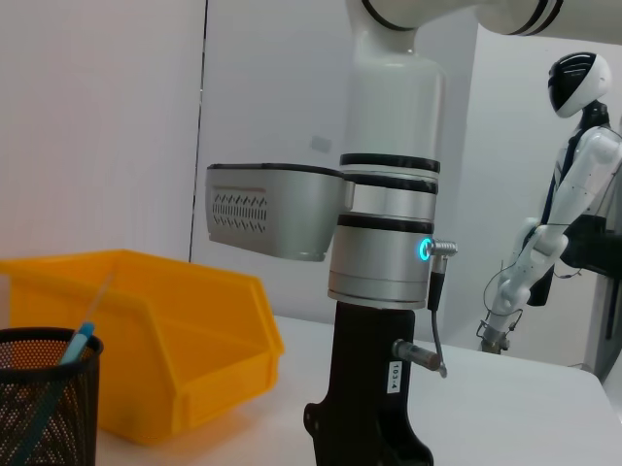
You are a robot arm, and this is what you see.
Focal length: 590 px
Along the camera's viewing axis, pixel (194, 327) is 56.7 centimeters out.
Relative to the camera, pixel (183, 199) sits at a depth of 88.9 centimeters.
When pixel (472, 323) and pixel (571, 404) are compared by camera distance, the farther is pixel (472, 323).
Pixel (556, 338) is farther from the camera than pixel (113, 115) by 182.3 centimeters.
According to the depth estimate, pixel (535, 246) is 185.2 centimeters from the camera.
